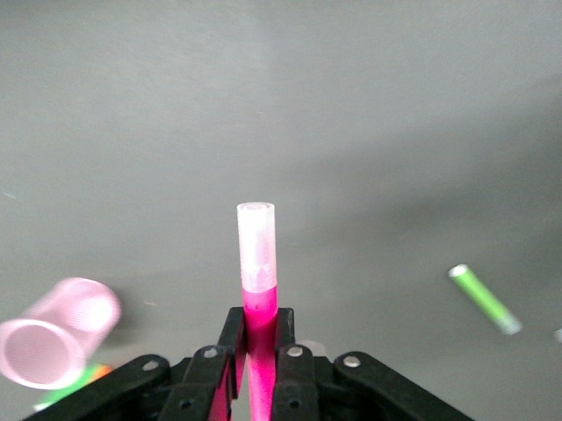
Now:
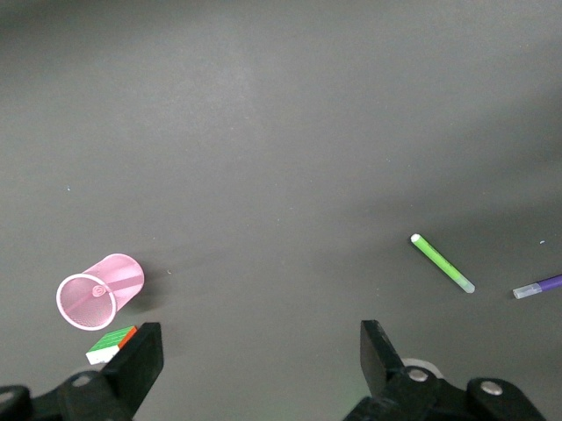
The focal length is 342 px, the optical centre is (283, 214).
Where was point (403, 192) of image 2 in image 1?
[450, 216]
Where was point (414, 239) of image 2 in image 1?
[454, 272]
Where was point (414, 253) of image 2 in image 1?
[451, 290]
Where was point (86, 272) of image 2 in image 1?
[38, 312]
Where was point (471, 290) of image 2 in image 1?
[515, 331]
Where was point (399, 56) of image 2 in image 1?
[467, 43]
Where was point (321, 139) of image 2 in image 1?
[356, 145]
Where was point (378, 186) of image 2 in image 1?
[421, 208]
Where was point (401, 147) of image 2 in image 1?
[455, 162]
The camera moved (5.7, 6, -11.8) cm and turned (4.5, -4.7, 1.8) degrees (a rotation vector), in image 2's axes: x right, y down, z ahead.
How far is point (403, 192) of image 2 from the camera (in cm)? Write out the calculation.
Same point in image 1: (450, 216)
Lens distortion: small
Without the rotation = (450, 216) rotated by (-4.5, 4.7, -1.8) degrees = (487, 238)
Shift in x = 487 − 403 = 84 px
Pixels from centre = 487 − 283 = 204 px
Depth = (focal length × move right − pixels from centre × move ahead) / shift = (342 × 5.7 − 204 × (-11.8)) / 84 = (1949.4 − (-2407.2)) / 84 = 4356.6 / 84 = 51.9 cm
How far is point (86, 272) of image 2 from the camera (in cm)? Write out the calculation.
Same point in image 1: (38, 312)
Lens distortion: small
Without the rotation = (38, 312) rotated by (-4.5, 4.7, -1.8) degrees = (76, 343)
Shift in y = 343 − 272 = 71 px
Pixels from centre = 343 − 214 = 129 px
Depth = (focal length × move down − pixels from centre × move ahead) / shift = (342 × 6 − 129 × (-11.8)) / 71 = (2052 − (-1522.2)) / 71 = 3574.2 / 71 = 50.3 cm
